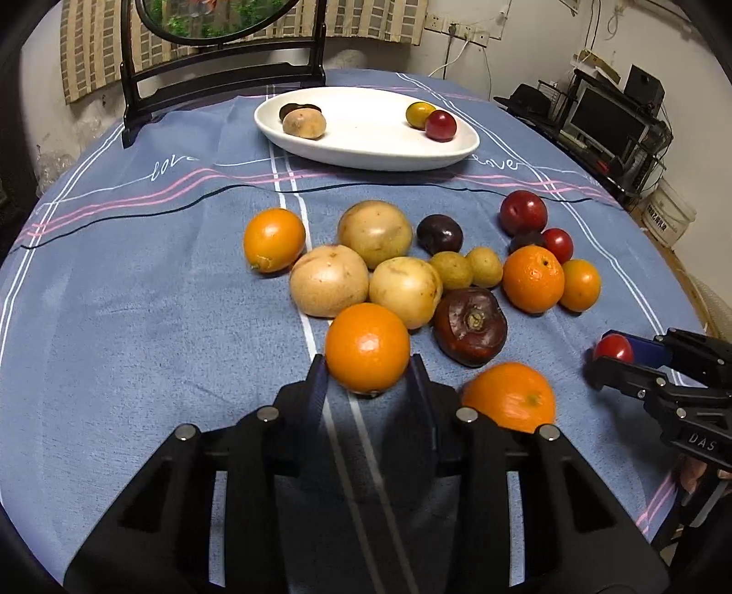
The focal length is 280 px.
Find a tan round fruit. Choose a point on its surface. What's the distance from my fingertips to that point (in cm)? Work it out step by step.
Where the fingertips would meet: at (365, 362), depth ≈ 13.1 cm
Tan round fruit: at (329, 279), depth ≈ 13.2 cm
Forward = object depth − fingertip depth = 13.2 − 13.1 = 0.1 cm
Right of the fingertips ≈ -1.7 cm
Down from the fingertips ≈ -4.0 cm
Total distance = √(forward² + right² + down²) = √(0.1² + (-1.7)² + (-4.0)²) = 4.3 cm
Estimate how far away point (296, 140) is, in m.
0.199
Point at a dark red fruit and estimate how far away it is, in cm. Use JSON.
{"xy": [440, 126], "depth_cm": 28.3}
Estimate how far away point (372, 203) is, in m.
0.166
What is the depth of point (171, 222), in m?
0.175
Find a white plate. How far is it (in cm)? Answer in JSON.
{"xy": [369, 133], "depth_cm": 29.2}
